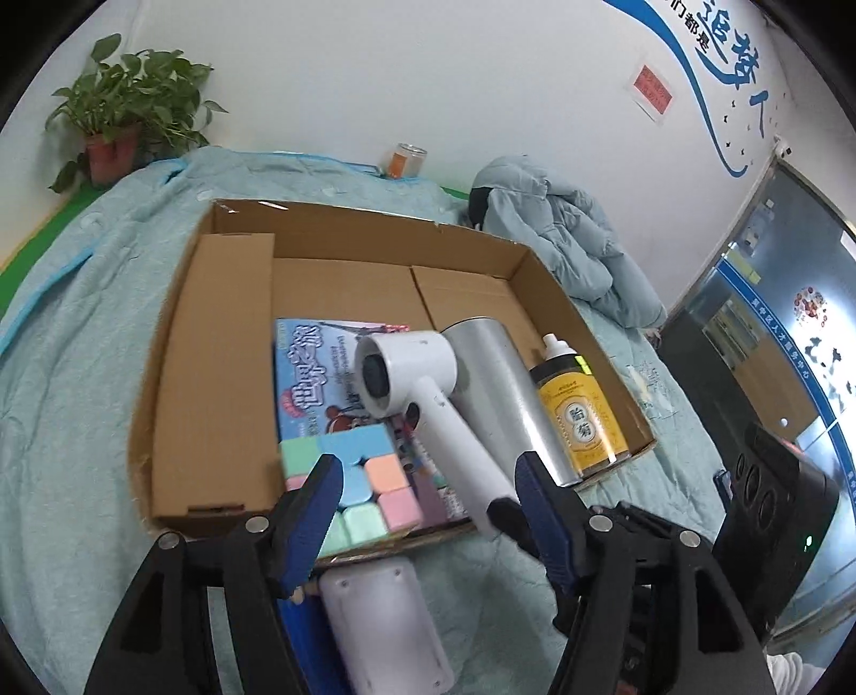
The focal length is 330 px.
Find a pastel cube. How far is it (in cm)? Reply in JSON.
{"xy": [384, 471], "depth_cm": 15.3}
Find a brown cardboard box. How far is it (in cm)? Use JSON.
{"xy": [260, 261], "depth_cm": 24.9}
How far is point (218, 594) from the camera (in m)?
0.142
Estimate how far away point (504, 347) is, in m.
0.265
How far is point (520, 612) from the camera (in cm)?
20.5
